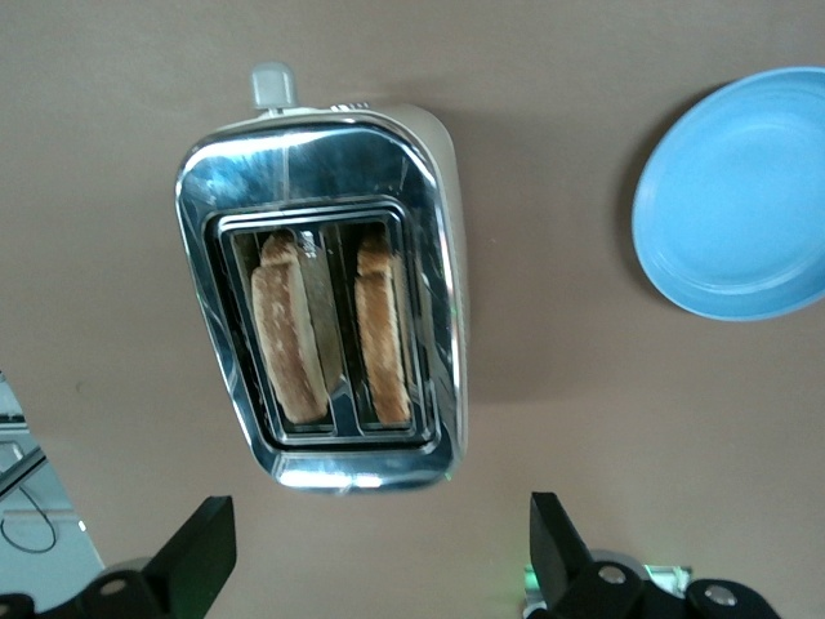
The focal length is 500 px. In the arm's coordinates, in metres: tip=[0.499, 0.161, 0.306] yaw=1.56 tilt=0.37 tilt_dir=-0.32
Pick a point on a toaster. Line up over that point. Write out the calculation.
Toaster: pixel (319, 216)
Spot straight below the gripper: (425, 320)
Error right in the picture ≈ -0.056 m
Error up in the picture ≈ 0.062 m
Picture right, in the arm's axes = (cos(yaw), sin(yaw)) = (cos(1.56), sin(1.56)) = (0.011, 1.000)
Picture up, in the arm's axes = (-sin(yaw), cos(yaw)) = (-1.000, 0.011)
Move = error right × picture right + error up × picture up = -0.056 × (0.011, 1.000) + 0.062 × (-1.000, 0.011) = (-0.063, -0.055) m
Target = tip + move = (0.499, 0.161) + (-0.063, -0.055) = (0.436, 0.106) m
Distance to move = √((-0.063)² + (-0.055)²) = 0.084 m
Lined up to begin with (within 0.02 m)? 0.084 ≥ 0.02, so no
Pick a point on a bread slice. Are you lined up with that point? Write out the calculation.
Bread slice: pixel (279, 295)
Spot straight below the gripper: (425, 320)
Error right in the picture ≈ -0.069 m
Error up in the picture ≈ 0.030 m
Picture right, in the arm's axes = (cos(yaw), sin(yaw)) = (cos(1.56), sin(1.56)) = (0.011, 1.000)
Picture up, in the arm's axes = (-sin(yaw), cos(yaw)) = (-1.000, 0.011)
Move = error right × picture right + error up × picture up = -0.069 × (0.011, 1.000) + 0.030 × (-1.000, 0.011) = (-0.031, -0.069) m
Target = tip + move = (0.499, 0.161) + (-0.031, -0.069) = (0.468, 0.092) m
Distance to move = √((-0.031)² + (-0.069)²) = 0.076 m
Lined up (within 0.02 m)? 0.076 ≥ 0.02, so no
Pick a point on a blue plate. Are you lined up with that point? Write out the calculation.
Blue plate: pixel (728, 206)
Spot straight below the gripper: (425, 320)
Error right in the picture ≈ 0.237 m
Error up in the picture ≈ 0.028 m
Picture right, in the arm's axes = (cos(yaw), sin(yaw)) = (cos(1.56), sin(1.56)) = (0.011, 1.000)
Picture up, in the arm's axes = (-sin(yaw), cos(yaw)) = (-1.000, 0.011)
Move = error right × picture right + error up × picture up = 0.237 × (0.011, 1.000) + 0.028 × (-1.000, 0.011) = (-0.025, 0.237) m
Target = tip + move = (0.499, 0.161) + (-0.025, 0.237) = (0.474, 0.398) m
Distance to move = √((-0.025)² + 0.237²) = 0.238 m
Lined up (within 0.02 m)? 0.238 ≥ 0.02, so no
